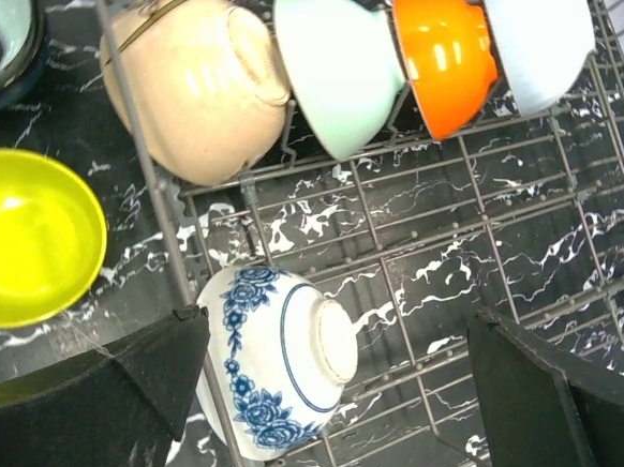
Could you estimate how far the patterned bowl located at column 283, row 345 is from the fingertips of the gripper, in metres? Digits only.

0.100

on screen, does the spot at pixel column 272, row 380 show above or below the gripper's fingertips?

below

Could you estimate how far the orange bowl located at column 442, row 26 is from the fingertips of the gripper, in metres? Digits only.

0.256

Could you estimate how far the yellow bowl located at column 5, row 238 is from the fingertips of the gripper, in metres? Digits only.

0.300

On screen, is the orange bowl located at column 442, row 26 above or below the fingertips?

above

